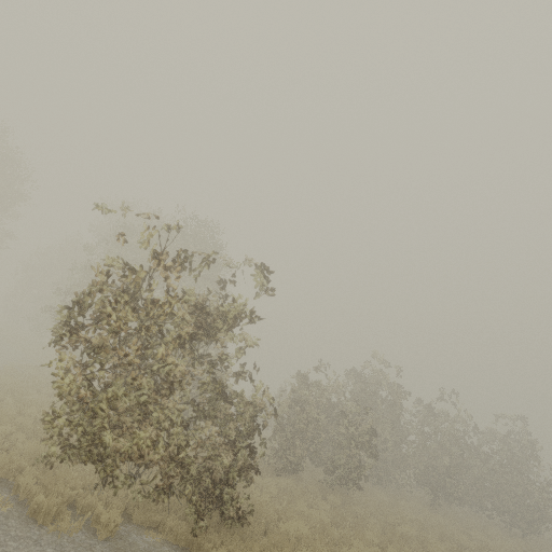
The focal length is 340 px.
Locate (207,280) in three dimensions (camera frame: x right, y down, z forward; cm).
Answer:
(-436, 33, 2227)

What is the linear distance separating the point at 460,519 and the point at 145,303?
23.8 metres

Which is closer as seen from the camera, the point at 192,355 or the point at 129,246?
the point at 192,355

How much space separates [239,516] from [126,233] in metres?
17.5

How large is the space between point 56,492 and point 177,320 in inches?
175

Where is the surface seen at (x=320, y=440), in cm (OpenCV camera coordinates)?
(198, 723, 1520)

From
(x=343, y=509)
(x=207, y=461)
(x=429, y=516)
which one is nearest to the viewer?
(x=207, y=461)

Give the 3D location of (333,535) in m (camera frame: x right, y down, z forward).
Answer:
(1.68, 7.52, 10.06)

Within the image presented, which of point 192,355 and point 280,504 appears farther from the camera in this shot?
point 280,504

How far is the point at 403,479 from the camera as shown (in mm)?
20925

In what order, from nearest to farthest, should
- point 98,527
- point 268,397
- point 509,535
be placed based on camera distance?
1. point 98,527
2. point 268,397
3. point 509,535

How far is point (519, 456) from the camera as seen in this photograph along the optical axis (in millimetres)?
22499

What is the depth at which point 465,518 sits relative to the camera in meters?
21.5

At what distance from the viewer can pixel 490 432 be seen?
24.2 m

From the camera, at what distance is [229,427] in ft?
27.1

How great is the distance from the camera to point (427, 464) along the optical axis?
21.4 m

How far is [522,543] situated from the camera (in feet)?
60.2

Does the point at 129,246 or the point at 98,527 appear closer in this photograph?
the point at 98,527

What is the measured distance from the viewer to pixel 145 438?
6.23 m

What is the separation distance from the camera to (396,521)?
46.6 ft

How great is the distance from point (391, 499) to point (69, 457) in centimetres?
1809

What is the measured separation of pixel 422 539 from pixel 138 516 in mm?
10938
